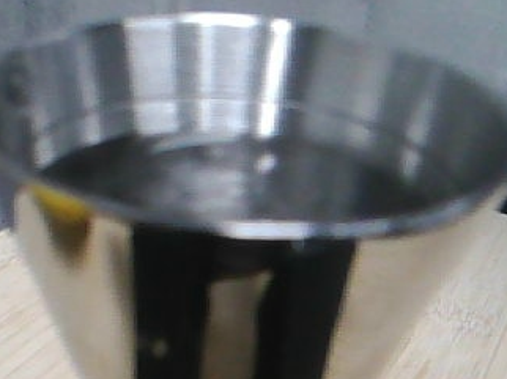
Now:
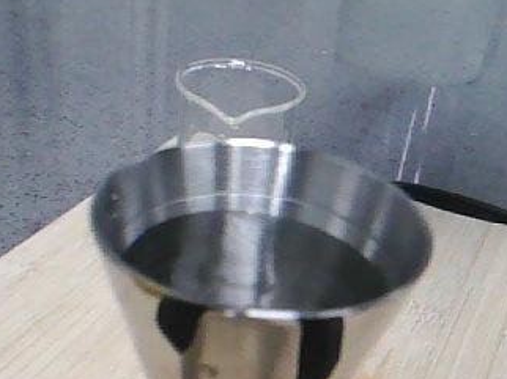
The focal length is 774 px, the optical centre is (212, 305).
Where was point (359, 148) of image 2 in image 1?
hidden
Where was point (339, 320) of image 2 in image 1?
moved
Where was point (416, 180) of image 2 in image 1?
hidden
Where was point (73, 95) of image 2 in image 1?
hidden
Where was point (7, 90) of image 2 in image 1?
hidden
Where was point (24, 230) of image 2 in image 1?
hidden
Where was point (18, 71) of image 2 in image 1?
hidden
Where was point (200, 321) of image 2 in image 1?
moved
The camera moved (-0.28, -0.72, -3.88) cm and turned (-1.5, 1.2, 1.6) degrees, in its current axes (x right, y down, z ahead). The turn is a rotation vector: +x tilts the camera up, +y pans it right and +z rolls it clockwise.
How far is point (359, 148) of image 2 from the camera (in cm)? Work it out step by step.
Same point in image 1: hidden, so can't triangulate
Estimated depth ≈ 44.3 cm
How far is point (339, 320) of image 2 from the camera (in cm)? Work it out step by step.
Same point in image 1: it moved, so can't triangulate
Estimated depth ≈ 9.3 cm
